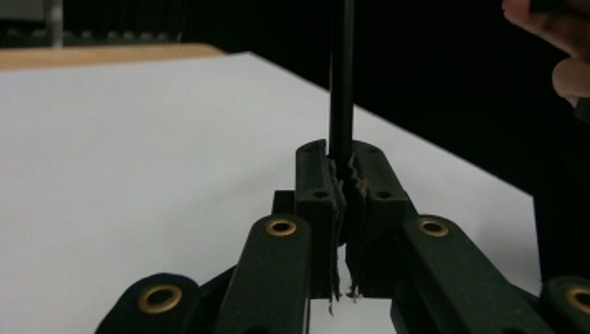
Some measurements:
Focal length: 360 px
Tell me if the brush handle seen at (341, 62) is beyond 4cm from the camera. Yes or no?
yes
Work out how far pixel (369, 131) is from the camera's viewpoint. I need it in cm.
51.3cm.
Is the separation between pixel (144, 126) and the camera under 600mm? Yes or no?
yes
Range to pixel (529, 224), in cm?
Depth: 42.2cm.
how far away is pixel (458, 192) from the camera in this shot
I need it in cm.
Maybe 43.2cm.
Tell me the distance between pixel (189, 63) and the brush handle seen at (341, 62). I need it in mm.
Best guess: 458mm.
